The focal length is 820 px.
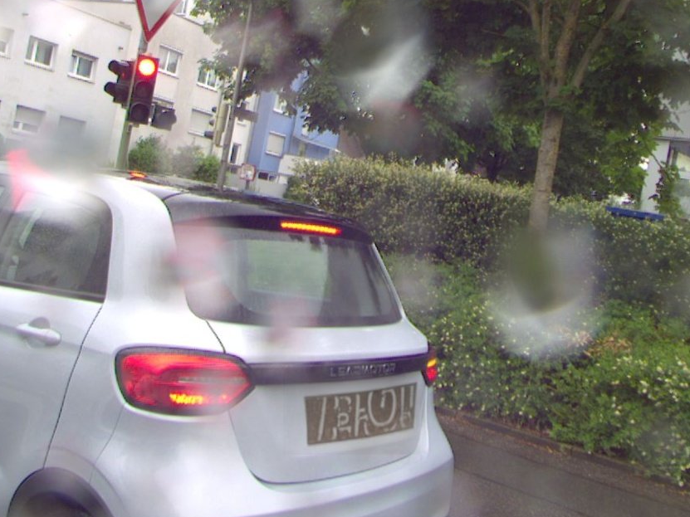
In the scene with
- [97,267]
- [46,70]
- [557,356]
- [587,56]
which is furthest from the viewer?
[46,70]

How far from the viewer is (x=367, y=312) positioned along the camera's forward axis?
340 cm

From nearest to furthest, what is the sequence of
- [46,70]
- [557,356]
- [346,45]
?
[557,356]
[346,45]
[46,70]

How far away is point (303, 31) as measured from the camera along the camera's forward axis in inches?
632

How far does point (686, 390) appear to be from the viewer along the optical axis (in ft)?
18.8

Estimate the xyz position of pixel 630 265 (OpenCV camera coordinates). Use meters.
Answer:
(2.76, 0.05, 8.09)

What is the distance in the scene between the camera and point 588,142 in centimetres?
2257

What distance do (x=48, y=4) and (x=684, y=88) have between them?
3680 cm

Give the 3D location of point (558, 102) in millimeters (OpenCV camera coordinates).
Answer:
(2069, -1468, 7992)

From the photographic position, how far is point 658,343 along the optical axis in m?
7.20

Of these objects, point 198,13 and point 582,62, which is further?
point 198,13

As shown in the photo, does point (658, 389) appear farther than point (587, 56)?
No

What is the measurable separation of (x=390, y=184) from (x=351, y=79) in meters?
5.32

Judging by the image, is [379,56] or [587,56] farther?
[379,56]

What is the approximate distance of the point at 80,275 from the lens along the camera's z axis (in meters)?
3.23

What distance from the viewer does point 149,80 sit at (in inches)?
1721

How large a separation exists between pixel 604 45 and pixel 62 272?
244 inches

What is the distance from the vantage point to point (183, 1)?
33.1ft

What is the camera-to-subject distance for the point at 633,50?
783cm

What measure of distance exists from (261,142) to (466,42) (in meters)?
45.6

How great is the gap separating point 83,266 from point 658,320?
6.18 meters

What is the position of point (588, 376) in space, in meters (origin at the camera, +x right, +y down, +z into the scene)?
(1.85, 0.86, 6.42)

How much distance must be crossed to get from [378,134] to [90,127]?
28841 millimetres
